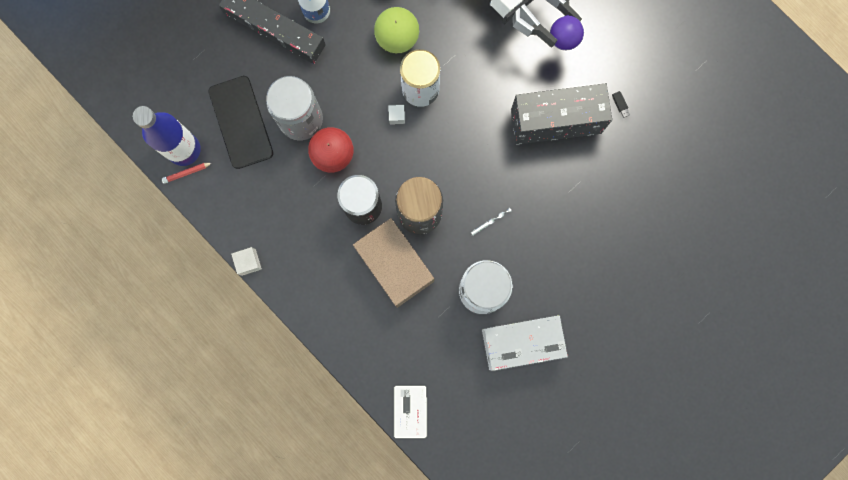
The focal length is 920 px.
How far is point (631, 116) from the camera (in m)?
1.613
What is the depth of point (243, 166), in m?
1.599
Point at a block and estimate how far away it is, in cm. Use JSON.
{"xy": [396, 114], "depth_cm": 158.9}
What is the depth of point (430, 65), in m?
1.500
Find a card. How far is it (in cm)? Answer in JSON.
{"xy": [409, 411], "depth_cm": 155.4}
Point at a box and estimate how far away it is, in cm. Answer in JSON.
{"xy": [394, 262], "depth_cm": 151.2}
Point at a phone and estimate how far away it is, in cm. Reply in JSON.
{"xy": [240, 122], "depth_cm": 160.7}
